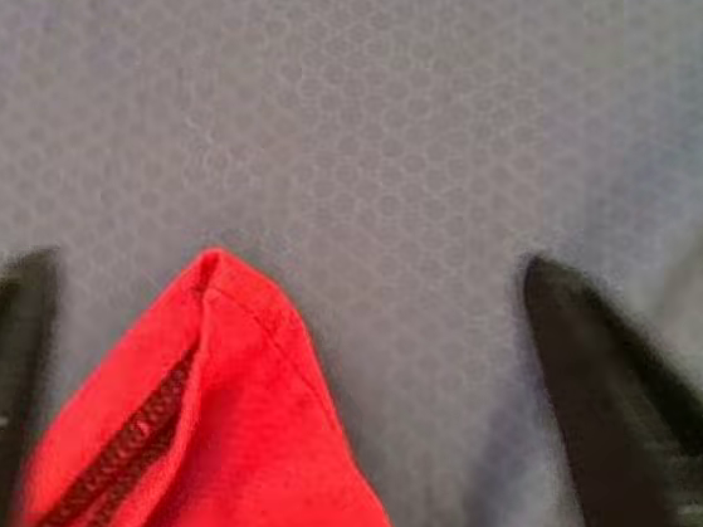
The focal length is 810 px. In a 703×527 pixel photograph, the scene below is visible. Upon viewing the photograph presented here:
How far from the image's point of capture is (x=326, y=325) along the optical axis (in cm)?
24.0

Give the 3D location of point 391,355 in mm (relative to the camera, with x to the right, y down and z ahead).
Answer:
(11, 27, 239)

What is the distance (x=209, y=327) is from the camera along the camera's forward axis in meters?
0.21

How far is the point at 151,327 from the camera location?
0.700 feet

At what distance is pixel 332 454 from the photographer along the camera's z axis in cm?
21.0

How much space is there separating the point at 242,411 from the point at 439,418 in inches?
2.29

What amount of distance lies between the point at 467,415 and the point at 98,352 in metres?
0.11

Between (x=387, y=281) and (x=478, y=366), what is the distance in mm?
36

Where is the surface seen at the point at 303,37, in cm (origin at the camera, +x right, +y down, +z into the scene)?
(-1.6, -7.1, 25.7)

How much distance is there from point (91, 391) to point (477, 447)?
0.11 metres

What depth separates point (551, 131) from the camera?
0.26m

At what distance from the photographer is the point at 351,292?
24.3 cm

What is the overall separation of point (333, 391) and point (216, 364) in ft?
0.13

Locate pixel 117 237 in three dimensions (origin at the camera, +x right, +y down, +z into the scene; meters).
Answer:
(-0.072, -0.008, 0.240)

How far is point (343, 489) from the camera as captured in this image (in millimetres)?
205

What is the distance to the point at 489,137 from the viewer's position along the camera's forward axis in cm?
25.8

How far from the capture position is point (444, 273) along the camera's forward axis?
24.6 centimetres
